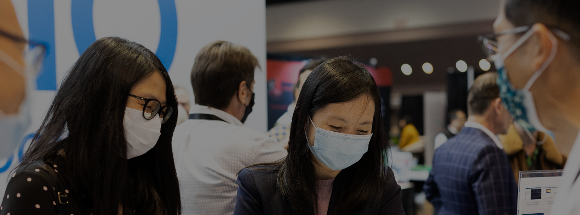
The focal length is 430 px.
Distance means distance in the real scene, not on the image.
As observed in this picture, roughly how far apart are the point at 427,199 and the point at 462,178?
53 centimetres

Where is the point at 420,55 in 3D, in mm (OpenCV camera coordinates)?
(3629, -1447, 11812)

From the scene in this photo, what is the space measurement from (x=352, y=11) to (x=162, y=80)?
8.80 metres

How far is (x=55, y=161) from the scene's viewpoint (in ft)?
4.22

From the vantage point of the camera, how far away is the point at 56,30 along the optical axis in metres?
1.96

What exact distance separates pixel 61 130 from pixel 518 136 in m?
2.68

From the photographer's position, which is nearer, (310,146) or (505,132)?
(310,146)

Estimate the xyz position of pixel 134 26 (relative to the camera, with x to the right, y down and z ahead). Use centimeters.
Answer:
(-83, -43, 226)

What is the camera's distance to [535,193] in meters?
1.57

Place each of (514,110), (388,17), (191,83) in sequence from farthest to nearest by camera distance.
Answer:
(388,17), (191,83), (514,110)

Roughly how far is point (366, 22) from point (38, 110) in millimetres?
8716

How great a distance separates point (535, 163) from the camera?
2.90 m

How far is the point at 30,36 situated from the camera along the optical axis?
184cm

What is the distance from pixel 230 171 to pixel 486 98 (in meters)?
1.82

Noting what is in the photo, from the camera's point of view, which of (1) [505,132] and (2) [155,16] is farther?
(1) [505,132]

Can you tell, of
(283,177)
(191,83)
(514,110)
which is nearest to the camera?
(514,110)

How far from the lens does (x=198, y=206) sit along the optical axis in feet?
6.66

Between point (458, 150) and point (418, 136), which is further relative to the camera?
point (418, 136)

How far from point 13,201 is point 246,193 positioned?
722 millimetres

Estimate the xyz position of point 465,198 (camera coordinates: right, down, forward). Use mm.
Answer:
(1077, 561, 2609)

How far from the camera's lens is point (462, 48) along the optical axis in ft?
35.8

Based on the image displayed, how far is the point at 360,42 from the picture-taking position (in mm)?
9930

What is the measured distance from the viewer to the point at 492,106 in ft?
9.14
